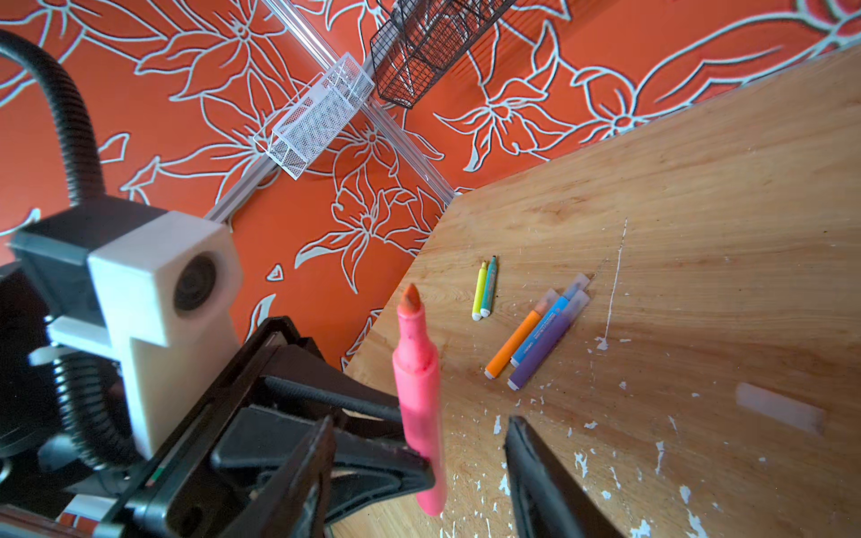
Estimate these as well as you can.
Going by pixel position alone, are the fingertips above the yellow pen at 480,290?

No.

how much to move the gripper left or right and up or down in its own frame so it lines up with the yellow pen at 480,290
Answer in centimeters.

It's 10.4 centimeters to the right and 18.0 centimeters down.

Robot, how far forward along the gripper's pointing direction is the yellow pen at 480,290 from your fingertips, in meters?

Approximately 0.362 meters.

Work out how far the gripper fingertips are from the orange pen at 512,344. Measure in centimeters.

About 31.3 centimeters from the orange pen at 512,344.

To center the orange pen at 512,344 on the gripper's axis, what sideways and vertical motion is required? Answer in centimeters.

To center the orange pen at 512,344 on the tool axis, the gripper moves 12.0 centimeters to the right and 17.2 centimeters down.

